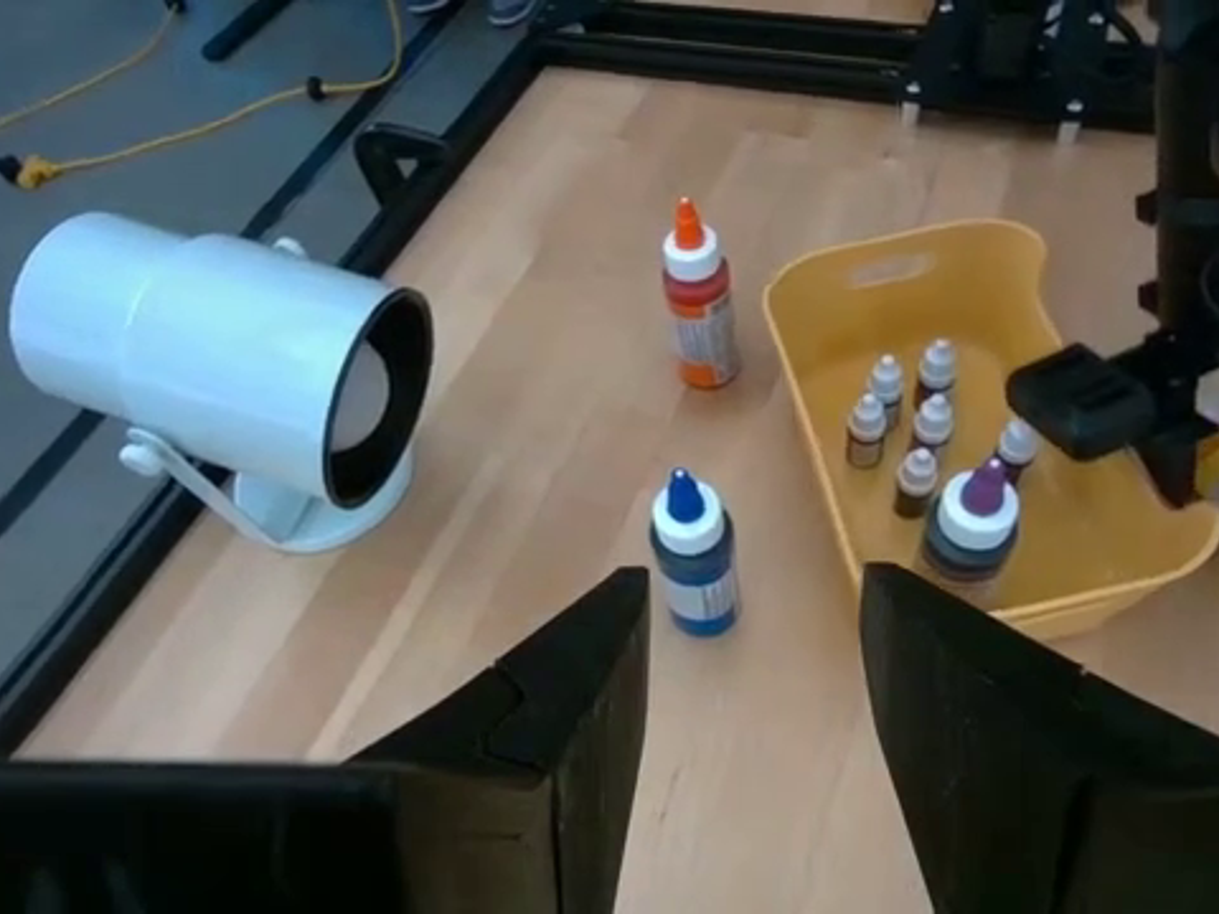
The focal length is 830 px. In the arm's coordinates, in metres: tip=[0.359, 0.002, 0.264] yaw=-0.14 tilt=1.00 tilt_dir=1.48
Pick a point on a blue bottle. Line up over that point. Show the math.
Blue bottle: pixel (694, 552)
Going straight down, the gripper lands: below the picture
Gap right in the picture ≈ -0.013 m
Gap up in the picture ≈ 0.118 m
Picture right, in the arm's axes = (cos(yaw), sin(yaw)) = (cos(-0.14), sin(-0.14)) = (0.990, -0.140)
Picture up, in the arm's axes = (-sin(yaw), cos(yaw)) = (0.140, 0.990)
Move = gap right × picture right + gap up × picture up = -0.013 × (0.990, -0.140) + 0.118 × (0.140, 0.990) = (0.004, 0.119) m
New position = tip + move = (0.359, 0.002) + (0.004, 0.119) = (0.363, 0.121) m
Distance to move = √(0.004² + 0.119²) = 0.119 m
Lined up already (within 0.02 m)? 0.119 ≥ 0.02, so no
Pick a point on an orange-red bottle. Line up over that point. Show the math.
Orange-red bottle: pixel (697, 300)
Going straight down, the gripper lands: below the picture
Gap right in the picture ≈ -0.008 m
Gap up in the picture ≈ 0.270 m
Picture right, in the arm's axes = (cos(yaw), sin(yaw)) = (cos(-0.14), sin(-0.14)) = (0.990, -0.140)
Picture up, in the arm's axes = (-sin(yaw), cos(yaw)) = (0.140, 0.990)
Move = gap right × picture right + gap up × picture up = -0.008 × (0.990, -0.140) + 0.270 × (0.140, 0.990) = (0.030, 0.268) m
New position = tip + move = (0.359, 0.002) + (0.030, 0.268) = (0.389, 0.270) m
Distance to move = √(0.030² + 0.268²) = 0.270 m
Lined up already (within 0.02 m)? 0.270 ≥ 0.02, so no
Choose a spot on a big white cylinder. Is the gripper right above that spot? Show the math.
Big white cylinder: pixel (224, 344)
Going straight down, the gripper lands: below the picture
Gap right in the picture ≈ -0.201 m
Gap up in the picture ≈ 0.192 m
Picture right, in the arm's axes = (cos(yaw), sin(yaw)) = (cos(-0.14), sin(-0.14)) = (0.990, -0.140)
Picture up, in the arm's axes = (-sin(yaw), cos(yaw)) = (0.140, 0.990)
Move = gap right × picture right + gap up × picture up = -0.201 × (0.990, -0.140) + 0.192 × (0.140, 0.990) = (-0.172, 0.218) m
New position = tip + move = (0.359, 0.002) + (-0.172, 0.218) = (0.187, 0.220) m
Distance to move = √((-0.172)² + 0.218²) = 0.278 m
Lined up (within 0.02 m)? 0.278 ≥ 0.02, so no
